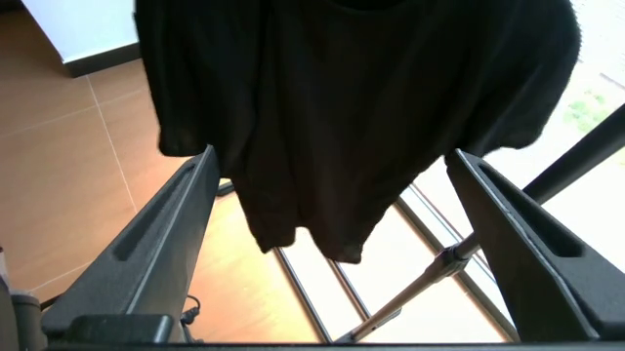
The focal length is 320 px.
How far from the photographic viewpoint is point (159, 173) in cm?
143.8

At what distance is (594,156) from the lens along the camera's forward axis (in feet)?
0.70

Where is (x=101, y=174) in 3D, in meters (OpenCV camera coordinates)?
(-0.947, -0.011, 1.420)

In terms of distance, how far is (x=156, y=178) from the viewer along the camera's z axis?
1418mm

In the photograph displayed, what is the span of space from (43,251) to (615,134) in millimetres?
1631

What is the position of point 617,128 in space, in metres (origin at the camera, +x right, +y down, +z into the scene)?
(0.194, -0.031, 0.197)

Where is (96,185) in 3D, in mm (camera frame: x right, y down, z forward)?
(-945, 41, 1385)

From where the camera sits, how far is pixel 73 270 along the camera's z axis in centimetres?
118.0

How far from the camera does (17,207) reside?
131.2 centimetres

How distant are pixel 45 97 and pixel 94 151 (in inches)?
20.15

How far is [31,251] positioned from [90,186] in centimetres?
31.8

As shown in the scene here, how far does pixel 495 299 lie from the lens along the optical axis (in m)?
1.13

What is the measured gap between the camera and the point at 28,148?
4.833 ft

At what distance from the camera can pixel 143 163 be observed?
4.790 ft

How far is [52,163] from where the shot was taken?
4.710 feet
